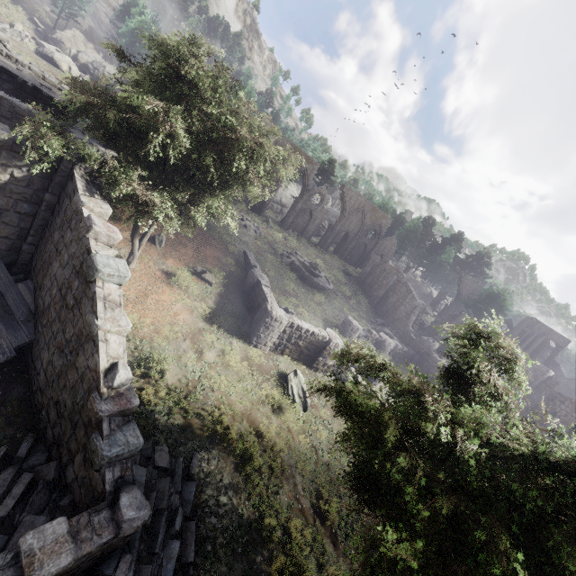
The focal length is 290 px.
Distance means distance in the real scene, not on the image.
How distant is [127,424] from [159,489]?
2.72 meters

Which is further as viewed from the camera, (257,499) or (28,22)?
(28,22)

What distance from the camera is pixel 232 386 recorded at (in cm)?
1342

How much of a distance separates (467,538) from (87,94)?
15.5m

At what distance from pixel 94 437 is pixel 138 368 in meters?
5.18

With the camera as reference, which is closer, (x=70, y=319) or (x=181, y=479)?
(x=70, y=319)

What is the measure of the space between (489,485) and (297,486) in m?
7.75

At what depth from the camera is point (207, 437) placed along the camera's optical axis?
1062 centimetres

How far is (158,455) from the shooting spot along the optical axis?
9062 millimetres

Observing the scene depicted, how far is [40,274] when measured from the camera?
30.1 ft

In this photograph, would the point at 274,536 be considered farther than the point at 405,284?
No

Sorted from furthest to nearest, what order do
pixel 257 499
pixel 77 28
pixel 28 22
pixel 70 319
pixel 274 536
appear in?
pixel 77 28 → pixel 28 22 → pixel 257 499 → pixel 274 536 → pixel 70 319

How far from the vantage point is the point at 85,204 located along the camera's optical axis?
8234 millimetres

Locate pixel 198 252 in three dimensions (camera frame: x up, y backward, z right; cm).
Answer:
(252, -2042, -635)

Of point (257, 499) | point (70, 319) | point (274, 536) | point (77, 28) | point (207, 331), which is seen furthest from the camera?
point (77, 28)

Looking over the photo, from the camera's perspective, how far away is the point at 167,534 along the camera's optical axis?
24.1 feet

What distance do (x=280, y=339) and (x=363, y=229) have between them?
33.1 meters

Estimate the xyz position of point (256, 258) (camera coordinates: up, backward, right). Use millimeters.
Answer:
(2682, -26406, -2847)

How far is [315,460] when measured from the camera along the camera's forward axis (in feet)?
43.4

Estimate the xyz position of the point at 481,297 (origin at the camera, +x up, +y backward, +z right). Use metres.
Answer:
(-1.33, -40.44, 27.23)

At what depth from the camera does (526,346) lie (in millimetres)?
40688

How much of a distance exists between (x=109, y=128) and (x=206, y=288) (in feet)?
30.9

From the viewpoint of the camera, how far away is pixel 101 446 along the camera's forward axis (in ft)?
20.1
